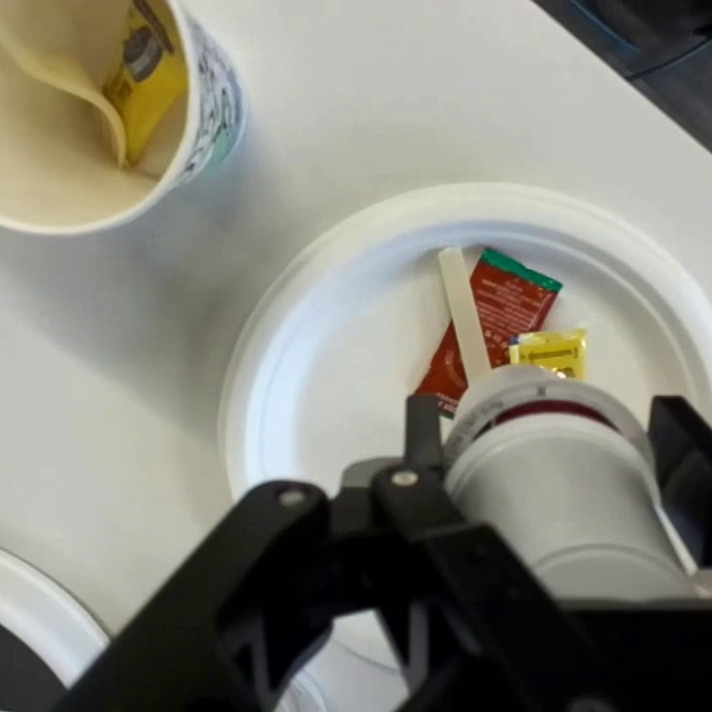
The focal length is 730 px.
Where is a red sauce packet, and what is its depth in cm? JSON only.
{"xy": [516, 293], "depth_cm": 30.5}
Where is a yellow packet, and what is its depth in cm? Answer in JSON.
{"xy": [551, 349], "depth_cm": 30.9}
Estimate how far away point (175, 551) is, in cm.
34.8
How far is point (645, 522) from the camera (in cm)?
12.9
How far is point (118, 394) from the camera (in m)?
0.327
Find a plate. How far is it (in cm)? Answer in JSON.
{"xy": [349, 319], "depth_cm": 31.4}
